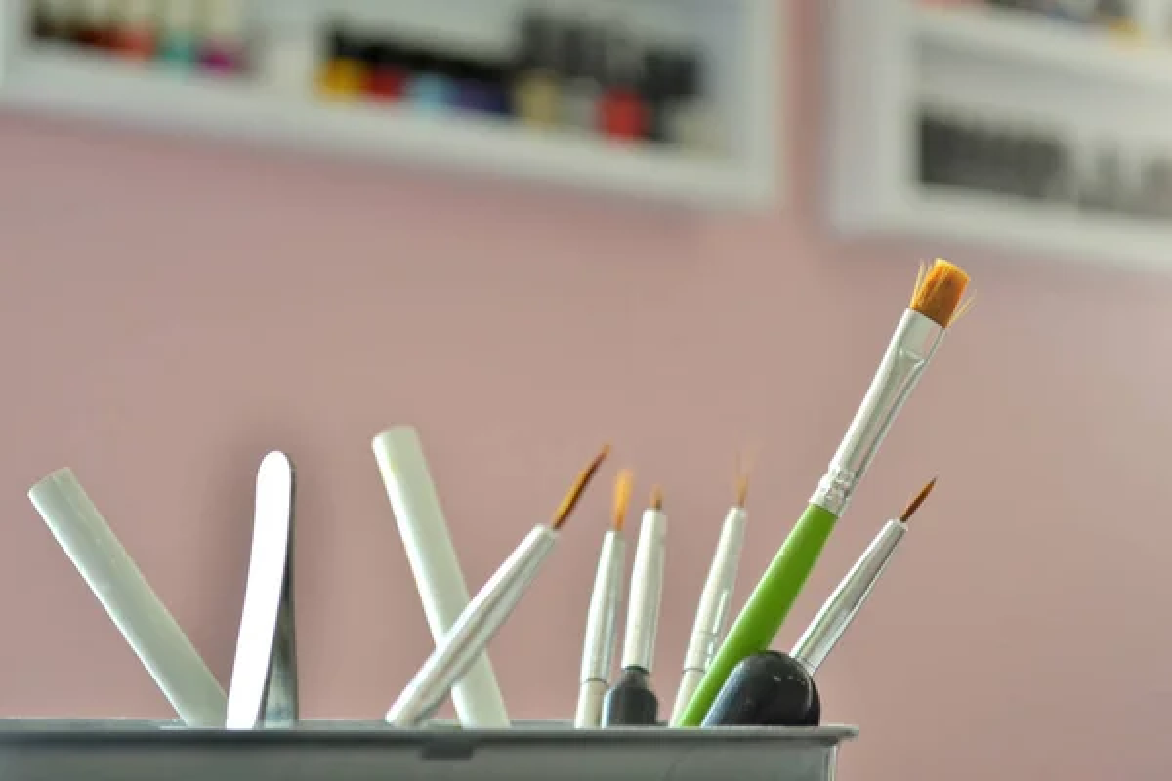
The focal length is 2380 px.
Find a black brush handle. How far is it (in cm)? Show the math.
Position in the image: (766, 694)
Edges: (713, 703), (817, 688)
Apparent size = √((817 − 713)² + (703 − 688)²) = 105 px
Real size ≈ 1.8 cm
Distance from the camera = focal length × real size / apparent size = 2380 × 1.8 / 105 = 40.8 cm
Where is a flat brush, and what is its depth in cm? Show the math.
Position in the image: (840, 475)
Edges: (696, 725), (958, 268)
Apparent size = √((958 − 696)² + (725 − 268)²) = 527 px
Real size ≈ 9.7 cm
Distance from the camera = focal length × real size / apparent size = 2380 × 9.7 / 527 = 43.8 cm
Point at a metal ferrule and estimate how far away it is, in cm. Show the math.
Position in the image: (879, 409)
Edges: (825, 508), (926, 319)
Apparent size = √((926 − 825)² + (508 − 319)²) = 214 px
Real size ≈ 4.0 cm
Distance from the camera = focal length × real size / apparent size = 2380 × 4.0 / 214 = 44.5 cm
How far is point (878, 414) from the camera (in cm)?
44.1
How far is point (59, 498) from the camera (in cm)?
41.8
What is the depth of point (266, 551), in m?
0.408
